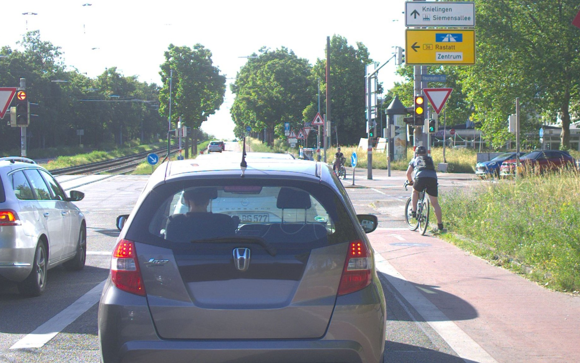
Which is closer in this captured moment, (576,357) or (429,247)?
(576,357)

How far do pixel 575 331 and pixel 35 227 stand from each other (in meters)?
5.58

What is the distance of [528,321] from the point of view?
1046cm

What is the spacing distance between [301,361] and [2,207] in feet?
19.3

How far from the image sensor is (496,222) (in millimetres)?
16195

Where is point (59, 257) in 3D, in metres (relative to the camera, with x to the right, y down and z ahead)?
(-2.62, 0.86, 12.34)

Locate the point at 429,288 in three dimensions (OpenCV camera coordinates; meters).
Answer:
(1.65, 1.27, 12.91)

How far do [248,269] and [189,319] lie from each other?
0.42 m

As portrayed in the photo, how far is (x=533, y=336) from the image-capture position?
946 cm

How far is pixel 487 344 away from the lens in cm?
919

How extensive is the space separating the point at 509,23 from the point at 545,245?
203ft

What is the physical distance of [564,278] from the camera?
12743mm

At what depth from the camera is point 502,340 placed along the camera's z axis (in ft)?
30.6

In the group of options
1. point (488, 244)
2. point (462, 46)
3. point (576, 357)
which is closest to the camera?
point (576, 357)

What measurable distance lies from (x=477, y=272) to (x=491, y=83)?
63.9 metres

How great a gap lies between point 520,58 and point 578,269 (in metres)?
64.4

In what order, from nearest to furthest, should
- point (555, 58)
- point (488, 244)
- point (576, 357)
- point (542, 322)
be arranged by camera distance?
point (576, 357) < point (542, 322) < point (488, 244) < point (555, 58)

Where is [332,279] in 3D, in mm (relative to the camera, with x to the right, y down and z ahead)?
(229, 528, 5912)

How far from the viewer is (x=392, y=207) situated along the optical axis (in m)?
31.1

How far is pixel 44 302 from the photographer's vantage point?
11494 millimetres

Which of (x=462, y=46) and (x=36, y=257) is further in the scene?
(x=462, y=46)

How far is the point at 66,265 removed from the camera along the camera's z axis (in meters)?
13.0

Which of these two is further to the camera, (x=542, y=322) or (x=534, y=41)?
(x=534, y=41)
